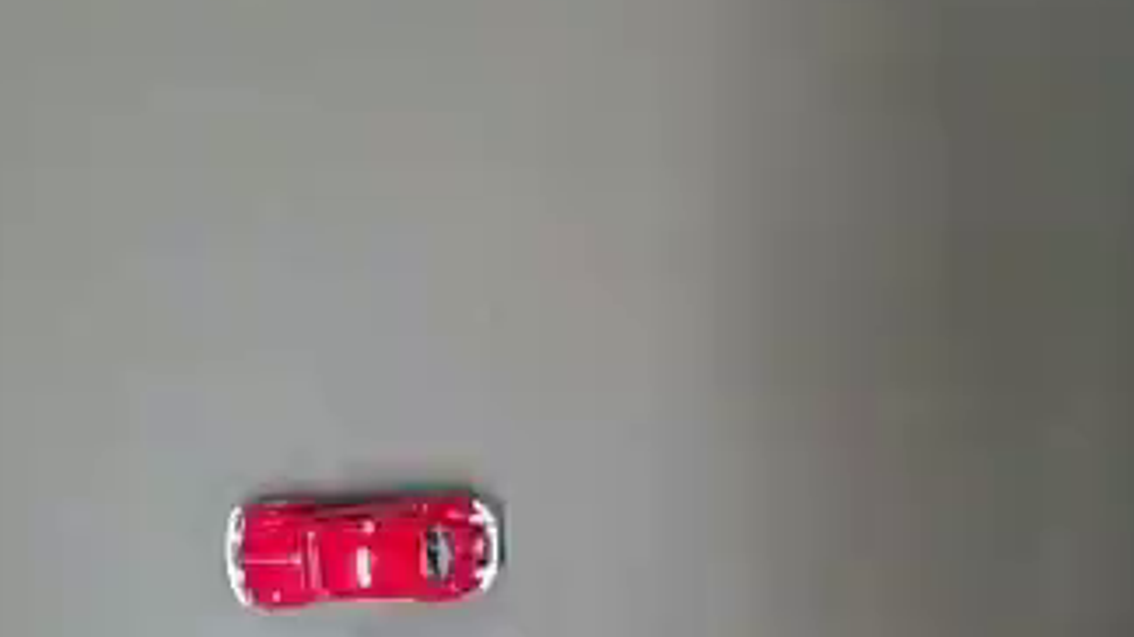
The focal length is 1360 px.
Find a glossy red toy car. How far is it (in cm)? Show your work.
Pixel: (421, 547)
Edges: (228, 554), (497, 547)
Apparent span = √((497 - 228)² + (554 - 547)²) = 269 px
Actual span ≈ 11.6 cm
Distance = focal length × actual span / apparent span = 1360 × 11.6 / 269 = 58.6 cm
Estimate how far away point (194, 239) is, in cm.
58.8
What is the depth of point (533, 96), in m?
0.581
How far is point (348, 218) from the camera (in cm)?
58.7
